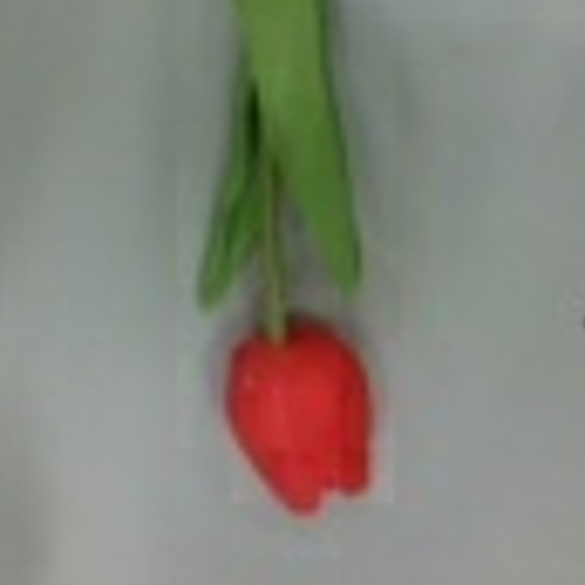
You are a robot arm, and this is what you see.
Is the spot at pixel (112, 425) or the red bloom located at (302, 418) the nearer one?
Comparing the spot at pixel (112, 425) and the red bloom located at (302, 418), the smaller distance from the camera belongs to the red bloom located at (302, 418).
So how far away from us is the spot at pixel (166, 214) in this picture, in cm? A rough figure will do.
The distance from the camera to the spot at pixel (166, 214) is 24 centimeters.
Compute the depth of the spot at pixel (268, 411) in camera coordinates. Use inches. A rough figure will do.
The distance between the lens and the spot at pixel (268, 411) is 9 inches.
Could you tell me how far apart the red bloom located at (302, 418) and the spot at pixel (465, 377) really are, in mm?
The 3D distance between the red bloom located at (302, 418) and the spot at pixel (465, 377) comes to 47 millimeters.
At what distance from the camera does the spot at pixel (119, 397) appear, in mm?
The distance between the lens and the spot at pixel (119, 397) is 260 millimeters.
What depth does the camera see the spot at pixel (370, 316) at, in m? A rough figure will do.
In camera coordinates, the spot at pixel (370, 316) has a depth of 0.25 meters.
